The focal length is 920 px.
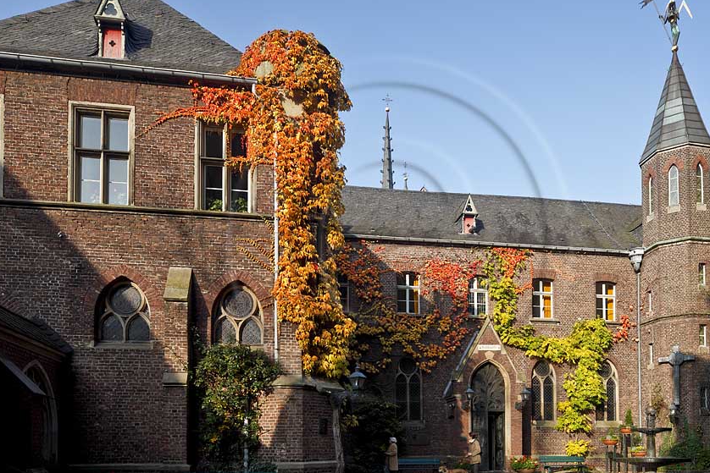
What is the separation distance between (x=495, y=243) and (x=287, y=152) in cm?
1510

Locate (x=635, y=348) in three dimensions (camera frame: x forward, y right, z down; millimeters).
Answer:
(35372, 10821, 4323)

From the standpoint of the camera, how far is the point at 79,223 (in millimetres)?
20540

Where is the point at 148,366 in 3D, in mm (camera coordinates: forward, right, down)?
(20138, -4458, 2822)

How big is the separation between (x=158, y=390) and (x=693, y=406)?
63.3 feet

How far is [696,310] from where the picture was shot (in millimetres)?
31838

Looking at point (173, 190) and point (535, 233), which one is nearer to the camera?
point (173, 190)

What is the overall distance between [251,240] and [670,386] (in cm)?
1800

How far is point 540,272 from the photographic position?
35375 millimetres

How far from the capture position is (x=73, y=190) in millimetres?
20751

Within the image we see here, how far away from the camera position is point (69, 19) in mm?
22784

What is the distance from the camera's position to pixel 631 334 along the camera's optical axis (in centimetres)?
3544

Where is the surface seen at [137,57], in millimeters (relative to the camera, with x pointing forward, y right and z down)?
(21671, -5049, -4156)

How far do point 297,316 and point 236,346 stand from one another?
5.22 feet

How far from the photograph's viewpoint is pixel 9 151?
67.3 ft

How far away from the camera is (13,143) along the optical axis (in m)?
20.6

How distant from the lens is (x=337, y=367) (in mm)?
22223

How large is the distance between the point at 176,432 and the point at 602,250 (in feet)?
69.7

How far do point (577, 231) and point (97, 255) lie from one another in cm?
2202
